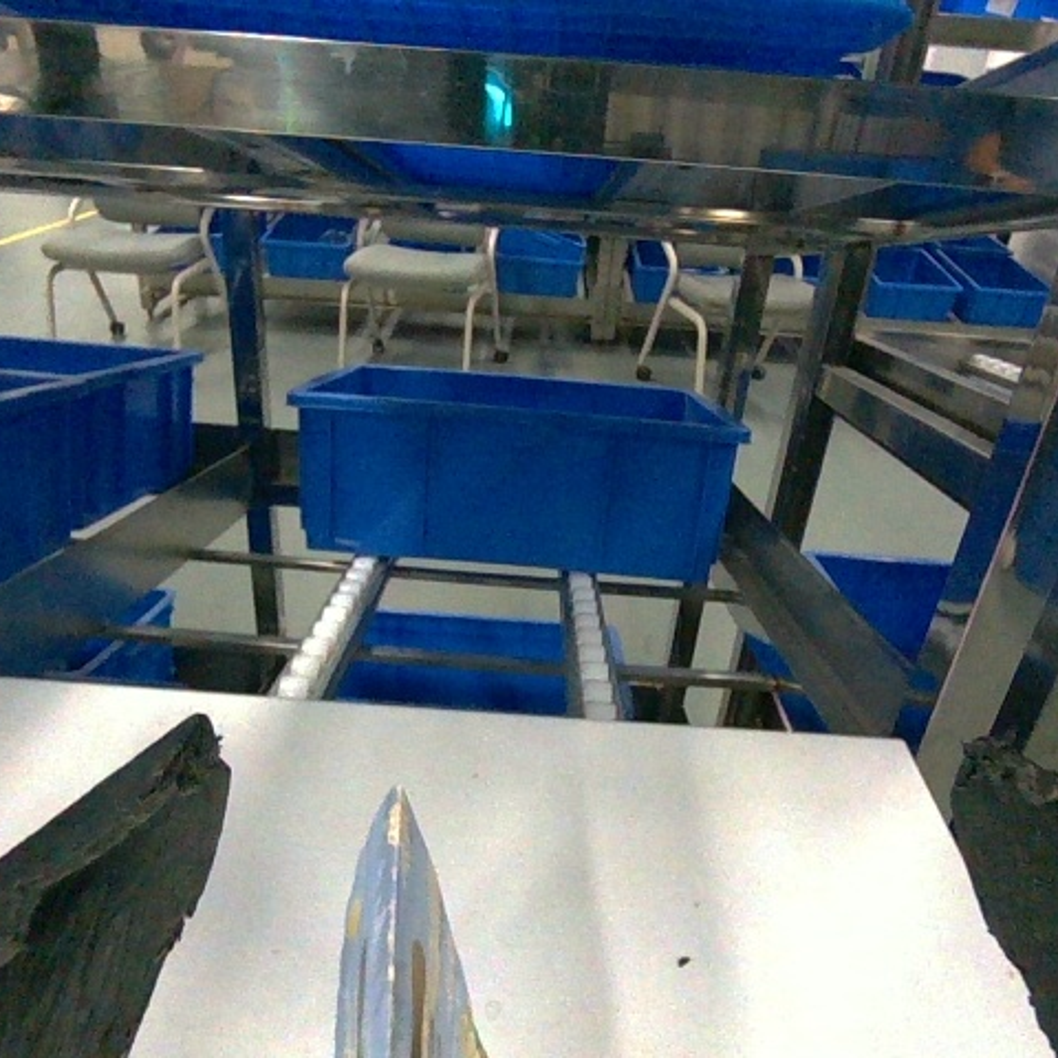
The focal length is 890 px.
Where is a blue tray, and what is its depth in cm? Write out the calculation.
Location: (435, 463)
Edges: (300, 452), (728, 488)
Apparent size = √((728 - 300)² + (488 - 452)²) = 430 px
True size ≈ 44.3 cm
Distance = focal length × true size / apparent size = 890 × 44.3 / 430 = 91.7 cm
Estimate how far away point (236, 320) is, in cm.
112.7
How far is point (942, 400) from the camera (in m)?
0.846
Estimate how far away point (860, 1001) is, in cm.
37.2
